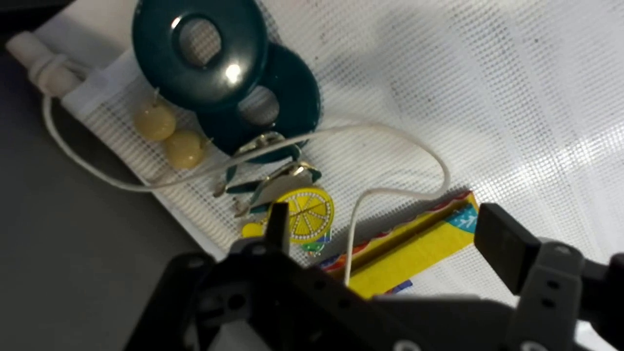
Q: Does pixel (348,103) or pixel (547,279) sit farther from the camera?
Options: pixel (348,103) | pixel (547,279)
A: pixel (348,103)
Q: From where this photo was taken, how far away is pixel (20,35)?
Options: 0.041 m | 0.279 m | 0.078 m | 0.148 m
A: 0.148 m
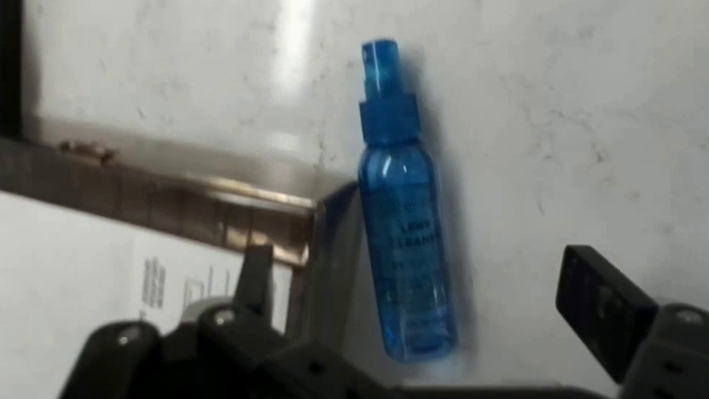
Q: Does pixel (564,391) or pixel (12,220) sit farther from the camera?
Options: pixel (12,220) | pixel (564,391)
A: pixel (12,220)
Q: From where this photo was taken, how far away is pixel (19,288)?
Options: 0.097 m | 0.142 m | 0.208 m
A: 0.208 m
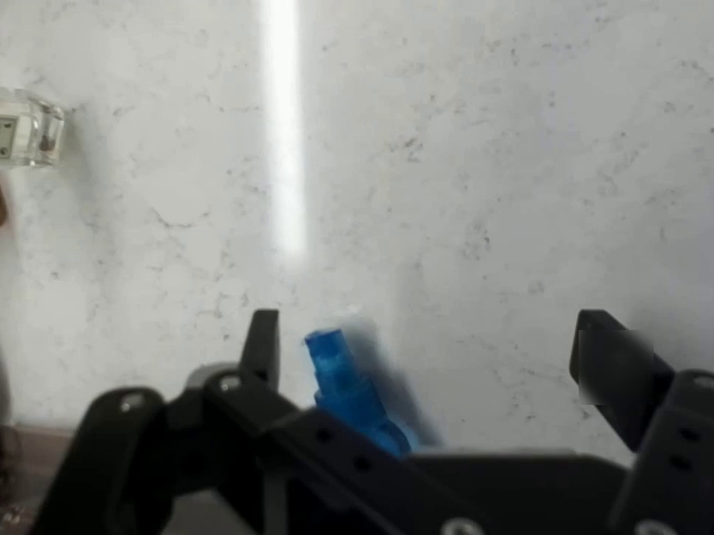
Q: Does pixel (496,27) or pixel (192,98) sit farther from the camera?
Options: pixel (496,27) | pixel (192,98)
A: pixel (192,98)
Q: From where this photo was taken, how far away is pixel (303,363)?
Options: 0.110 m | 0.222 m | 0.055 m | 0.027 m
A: 0.222 m
